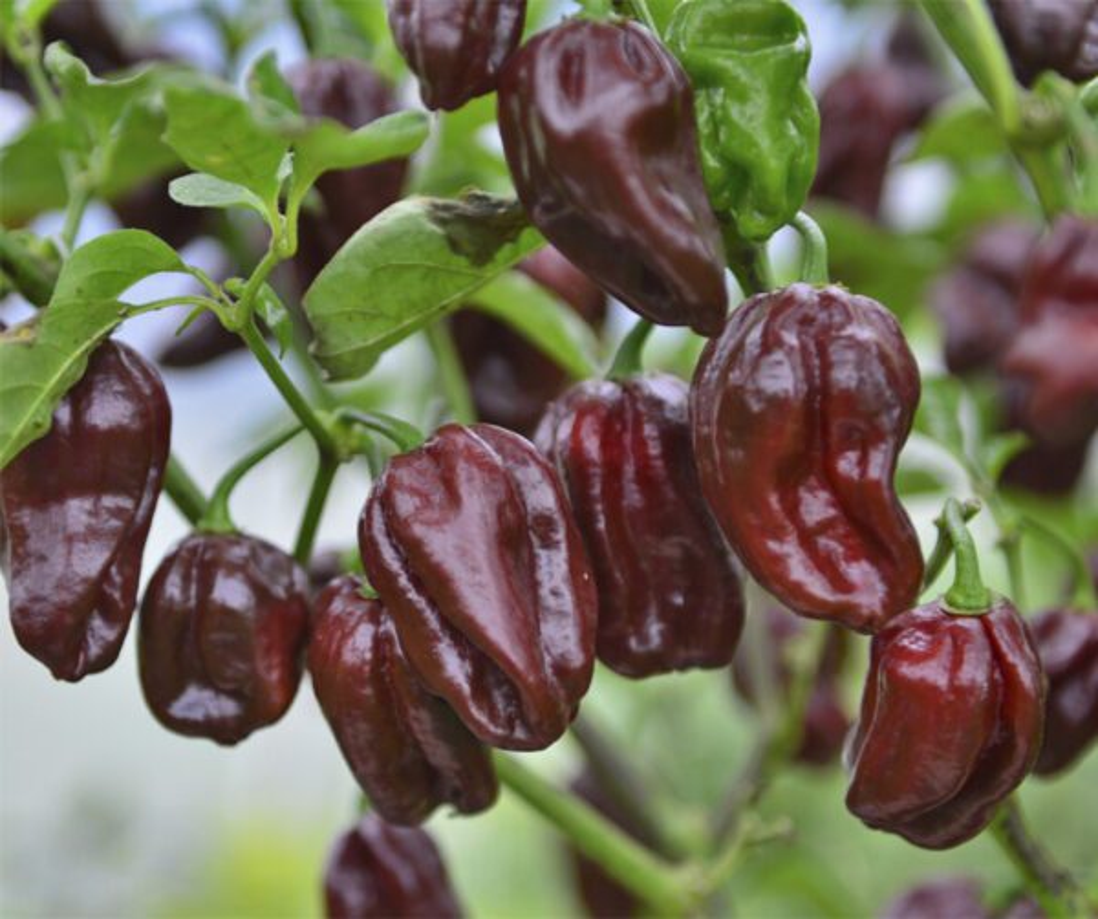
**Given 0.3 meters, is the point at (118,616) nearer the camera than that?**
No.

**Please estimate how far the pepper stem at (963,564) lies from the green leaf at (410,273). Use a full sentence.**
The estimated distance from the green leaf at (410,273) to the pepper stem at (963,564) is 0.096 meters.

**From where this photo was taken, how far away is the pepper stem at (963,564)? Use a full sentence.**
The depth at the pepper stem at (963,564) is 0.467 meters.

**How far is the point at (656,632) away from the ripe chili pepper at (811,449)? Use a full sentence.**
Between the point at (656,632) and the ripe chili pepper at (811,449), the distance is 0.047 meters.

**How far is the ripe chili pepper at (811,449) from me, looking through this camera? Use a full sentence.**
The distance between the lens and the ripe chili pepper at (811,449) is 0.457 meters.

